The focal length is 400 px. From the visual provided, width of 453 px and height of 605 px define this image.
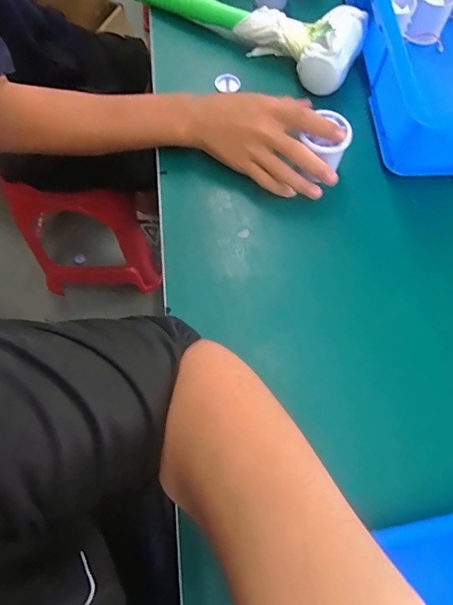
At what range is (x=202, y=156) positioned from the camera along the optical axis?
47.4 cm

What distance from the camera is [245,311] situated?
410 millimetres

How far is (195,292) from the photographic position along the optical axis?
0.41 metres

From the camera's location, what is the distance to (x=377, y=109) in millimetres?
485

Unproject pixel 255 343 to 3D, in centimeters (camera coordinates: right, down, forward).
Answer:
(2.9, 4.0, 39.8)

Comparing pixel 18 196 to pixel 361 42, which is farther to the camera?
pixel 18 196

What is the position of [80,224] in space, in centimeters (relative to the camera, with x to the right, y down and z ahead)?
(-49.7, -26.7, 136.5)

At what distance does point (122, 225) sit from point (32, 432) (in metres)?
0.86

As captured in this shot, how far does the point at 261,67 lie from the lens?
1.805 ft

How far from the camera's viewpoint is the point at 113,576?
0.30 meters

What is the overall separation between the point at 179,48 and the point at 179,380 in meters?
0.52

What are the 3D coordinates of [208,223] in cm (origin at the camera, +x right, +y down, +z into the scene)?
(-2.0, -8.8, 44.4)

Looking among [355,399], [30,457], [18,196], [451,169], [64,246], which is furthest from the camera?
[64,246]

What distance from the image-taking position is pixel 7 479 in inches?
6.31

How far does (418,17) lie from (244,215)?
356 millimetres

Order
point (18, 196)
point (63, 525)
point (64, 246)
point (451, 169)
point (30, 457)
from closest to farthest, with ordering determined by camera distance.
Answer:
1. point (30, 457)
2. point (63, 525)
3. point (451, 169)
4. point (18, 196)
5. point (64, 246)

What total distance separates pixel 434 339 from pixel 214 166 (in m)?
0.31

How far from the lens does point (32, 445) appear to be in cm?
16.8

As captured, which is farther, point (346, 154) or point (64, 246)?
point (64, 246)

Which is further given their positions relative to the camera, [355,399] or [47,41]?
[47,41]

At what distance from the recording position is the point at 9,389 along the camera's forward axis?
166 mm

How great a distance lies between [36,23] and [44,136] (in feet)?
0.86

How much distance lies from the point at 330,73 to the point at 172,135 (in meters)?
0.20
